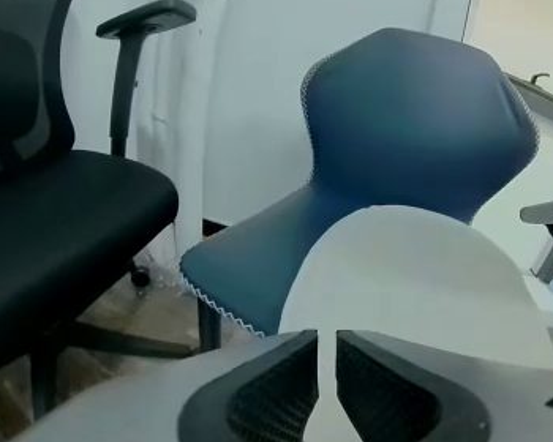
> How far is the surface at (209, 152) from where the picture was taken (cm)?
87.2cm.
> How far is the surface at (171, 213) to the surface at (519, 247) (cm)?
141.9cm.
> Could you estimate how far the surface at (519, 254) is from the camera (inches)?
32.4in.
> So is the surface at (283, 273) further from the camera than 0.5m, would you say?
Nope.
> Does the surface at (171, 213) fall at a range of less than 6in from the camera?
Nope.
